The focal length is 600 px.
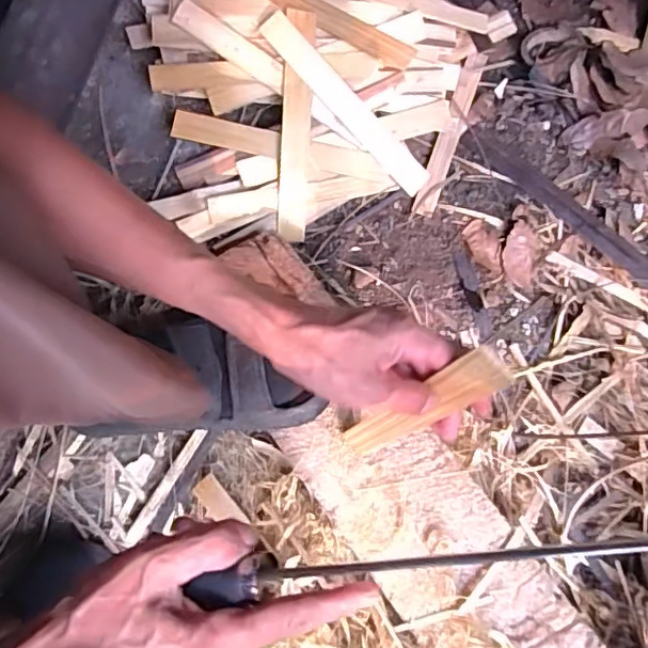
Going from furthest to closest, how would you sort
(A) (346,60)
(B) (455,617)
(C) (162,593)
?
(A) (346,60)
(B) (455,617)
(C) (162,593)

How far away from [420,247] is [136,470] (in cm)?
35.8

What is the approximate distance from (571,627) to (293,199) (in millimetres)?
457

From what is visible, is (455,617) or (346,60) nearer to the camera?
(455,617)

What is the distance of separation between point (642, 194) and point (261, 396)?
0.478 metres

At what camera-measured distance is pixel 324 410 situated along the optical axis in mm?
541

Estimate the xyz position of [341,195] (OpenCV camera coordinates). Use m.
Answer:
(0.018, -0.138, 0.634)

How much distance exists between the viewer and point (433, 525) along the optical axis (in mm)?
526

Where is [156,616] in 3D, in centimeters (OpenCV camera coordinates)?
(-7.8, 13.4, 28.8)

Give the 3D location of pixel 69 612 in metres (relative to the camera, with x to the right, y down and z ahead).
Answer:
(-0.117, 0.132, 0.286)

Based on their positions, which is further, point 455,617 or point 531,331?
point 531,331

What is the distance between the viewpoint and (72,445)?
0.592 meters

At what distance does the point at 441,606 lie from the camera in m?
0.506

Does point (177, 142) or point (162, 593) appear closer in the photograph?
point (162, 593)

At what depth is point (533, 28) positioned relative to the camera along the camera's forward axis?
0.711 m

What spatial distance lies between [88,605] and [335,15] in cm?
54.3

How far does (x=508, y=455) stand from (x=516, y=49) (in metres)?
0.475

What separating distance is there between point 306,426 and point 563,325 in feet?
0.930

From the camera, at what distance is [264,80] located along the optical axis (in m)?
0.598

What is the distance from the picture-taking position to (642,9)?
2.357ft

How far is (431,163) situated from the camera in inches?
25.79

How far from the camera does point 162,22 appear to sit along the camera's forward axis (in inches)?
22.80

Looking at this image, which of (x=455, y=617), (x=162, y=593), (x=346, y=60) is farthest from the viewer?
(x=346, y=60)
